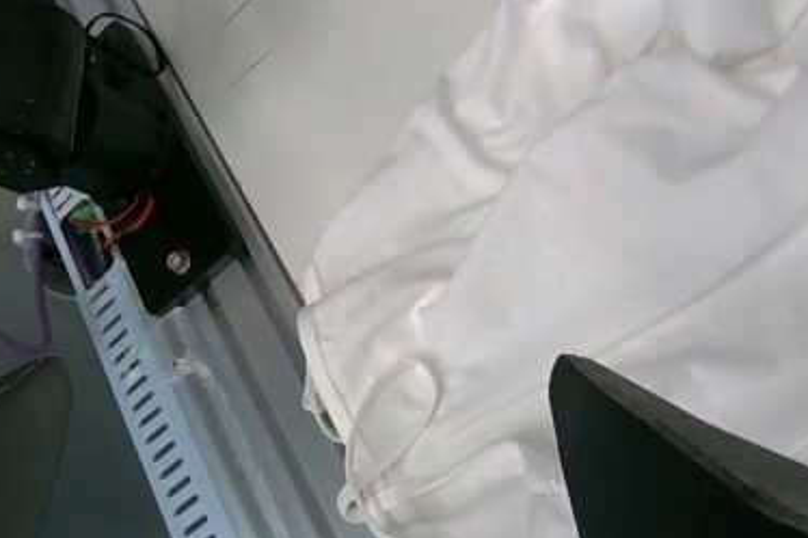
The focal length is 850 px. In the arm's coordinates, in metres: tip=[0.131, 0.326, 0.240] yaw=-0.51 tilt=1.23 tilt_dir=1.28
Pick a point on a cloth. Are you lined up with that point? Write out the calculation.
Cloth: pixel (707, 165)
Spot straight below the gripper: (613, 464)
Error right in the picture ≈ 0.050 m
Error up in the picture ≈ 0.114 m
Picture right, in the arm's axes = (cos(yaw), sin(yaw)) = (cos(-0.51), sin(-0.51)) = (0.873, -0.488)
Picture up, in the arm's axes = (-sin(yaw), cos(yaw)) = (0.488, 0.873)
Move = error right * picture right + error up * picture up = 0.050 * (0.873, -0.488) + 0.114 * (0.488, 0.873) = (0.099, 0.075) m
New position = tip + move = (0.131, 0.326) + (0.099, 0.075) = (0.230, 0.401) m
Length of the move = sqrt(0.099^2 + 0.075^2) = 0.124 m
Lined up (within 0.02 m)? 0.124 >= 0.02, so no
